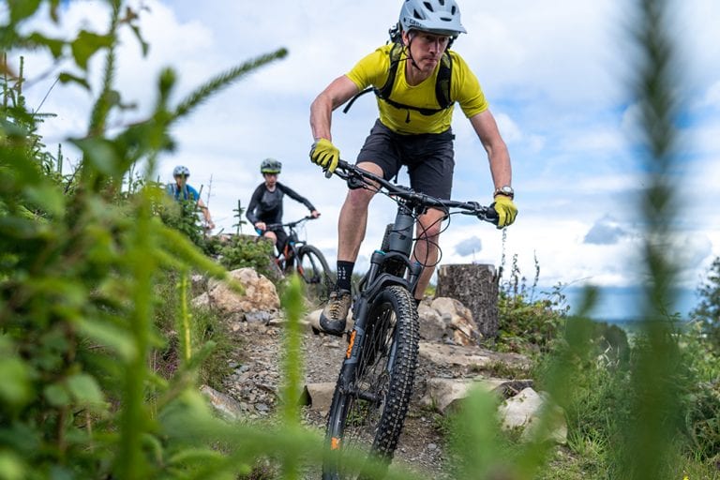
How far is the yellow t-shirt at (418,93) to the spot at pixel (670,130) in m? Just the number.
2.89
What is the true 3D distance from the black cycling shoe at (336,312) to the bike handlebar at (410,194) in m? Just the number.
0.92
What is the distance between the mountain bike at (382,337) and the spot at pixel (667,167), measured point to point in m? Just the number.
2.43
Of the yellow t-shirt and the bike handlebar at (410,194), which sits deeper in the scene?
yellow t-shirt
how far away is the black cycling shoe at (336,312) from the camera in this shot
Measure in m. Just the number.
4.46
